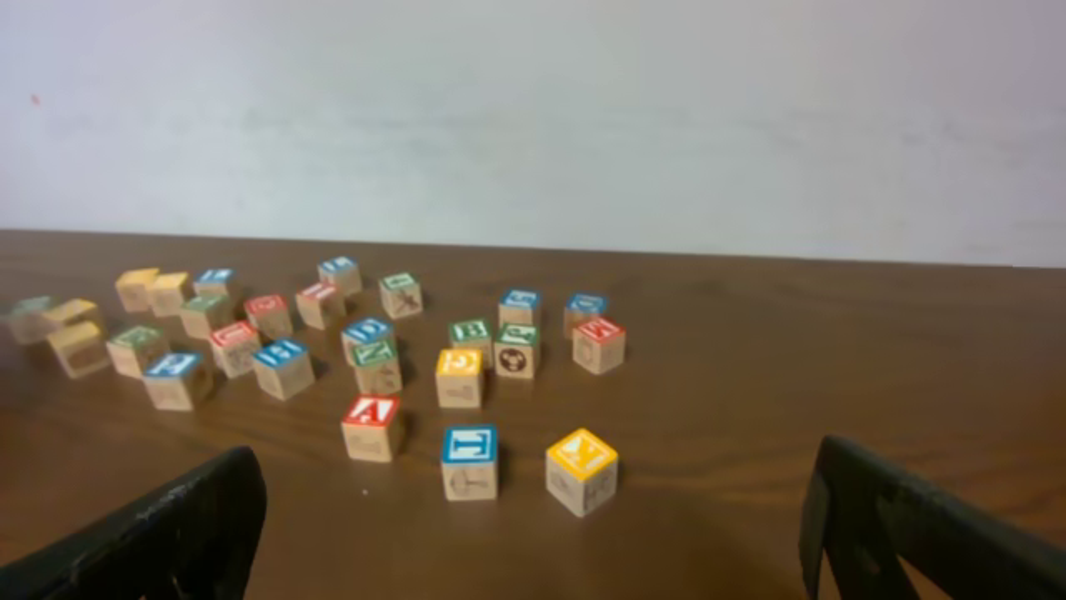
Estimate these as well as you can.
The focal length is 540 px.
Input: Edge to edge, how wide is the yellow block at (583, 452) in centimeters? Answer in JSON.
Output: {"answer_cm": 2.8}
